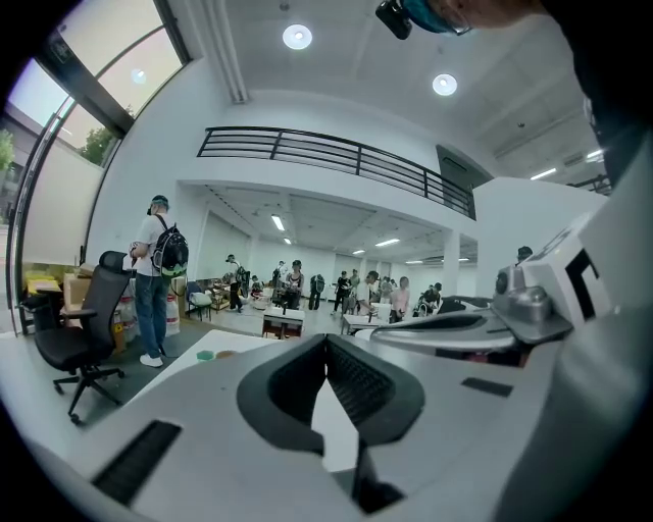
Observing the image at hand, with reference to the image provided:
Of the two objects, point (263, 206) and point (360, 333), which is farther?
point (263, 206)

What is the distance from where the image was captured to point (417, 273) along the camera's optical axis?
5.17m

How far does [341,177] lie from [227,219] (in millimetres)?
3815

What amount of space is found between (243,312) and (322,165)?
4192 millimetres

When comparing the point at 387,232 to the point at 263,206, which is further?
the point at 387,232

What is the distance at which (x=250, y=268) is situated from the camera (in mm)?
5196

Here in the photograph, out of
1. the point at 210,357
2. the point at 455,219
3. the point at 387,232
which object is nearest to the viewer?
the point at 210,357

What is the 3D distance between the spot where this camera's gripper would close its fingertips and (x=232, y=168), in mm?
2961

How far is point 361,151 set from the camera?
2.62 meters

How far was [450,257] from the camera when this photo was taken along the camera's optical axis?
8.582 ft

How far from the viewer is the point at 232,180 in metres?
2.11

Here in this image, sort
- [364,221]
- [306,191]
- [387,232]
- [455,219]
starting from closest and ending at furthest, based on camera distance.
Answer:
[306,191] → [455,219] → [364,221] → [387,232]

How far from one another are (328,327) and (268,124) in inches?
195.16

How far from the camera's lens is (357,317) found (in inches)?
101.59

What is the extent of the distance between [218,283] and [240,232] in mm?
1950

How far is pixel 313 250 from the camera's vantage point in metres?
5.46

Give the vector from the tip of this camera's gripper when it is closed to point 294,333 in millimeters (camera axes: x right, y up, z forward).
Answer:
(-497, -1144, 2191)

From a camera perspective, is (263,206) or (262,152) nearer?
(262,152)

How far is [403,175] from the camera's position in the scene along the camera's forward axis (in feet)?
8.89

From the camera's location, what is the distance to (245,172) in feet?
6.98

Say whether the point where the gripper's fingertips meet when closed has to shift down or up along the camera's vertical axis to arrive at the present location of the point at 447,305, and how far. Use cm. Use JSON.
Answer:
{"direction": "down", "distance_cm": 66.4}

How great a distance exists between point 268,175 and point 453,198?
407.6cm

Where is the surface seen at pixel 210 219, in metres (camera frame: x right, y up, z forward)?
(-3.080, 1.079, 3.529)

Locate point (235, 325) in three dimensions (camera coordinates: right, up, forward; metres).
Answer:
(-1.974, -1.463, 2.955)

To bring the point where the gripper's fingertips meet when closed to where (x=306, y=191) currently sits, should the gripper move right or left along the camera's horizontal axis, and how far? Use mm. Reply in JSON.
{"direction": "left", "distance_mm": 293}

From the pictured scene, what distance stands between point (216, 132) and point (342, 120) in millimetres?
2675

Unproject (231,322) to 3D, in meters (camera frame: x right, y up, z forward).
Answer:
(-2.143, -1.450, 3.057)
